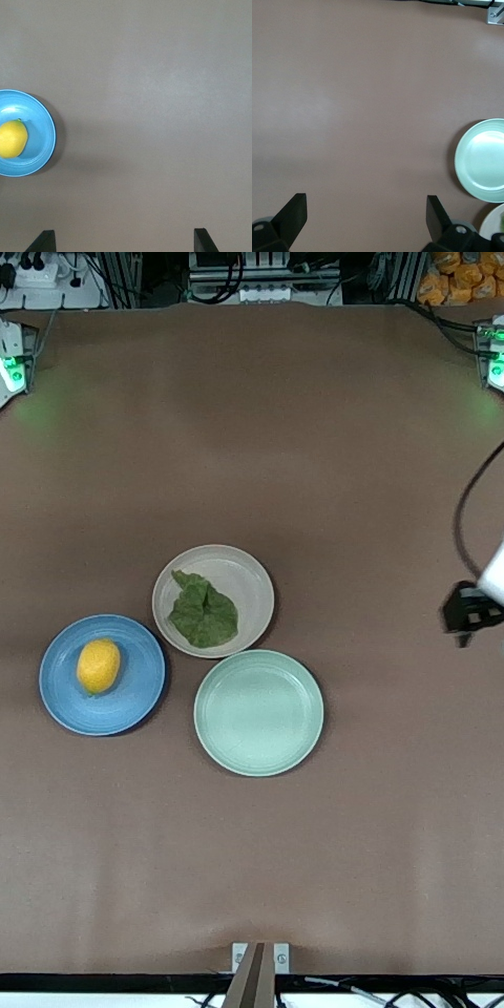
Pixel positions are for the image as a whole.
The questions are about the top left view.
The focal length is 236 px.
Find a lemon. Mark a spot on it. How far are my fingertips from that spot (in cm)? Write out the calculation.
Where the fingertips would meet: pixel (125, 232), depth: about 16.4 cm
Lemon: pixel (9, 139), depth: about 49.2 cm
Ahead = object depth - fingertip depth = 49.2 - 16.4 = 32.8 cm
Right of the fingertips: about -26.7 cm
Down from the fingertips: about -7.5 cm
Distance = sqrt(ahead^2 + right^2 + down^2) = sqrt(32.8^2 + (-26.7)^2 + (-7.5)^2) = 43.0 cm
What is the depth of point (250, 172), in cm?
59.1
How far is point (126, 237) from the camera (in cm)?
60.7
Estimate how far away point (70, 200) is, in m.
0.587
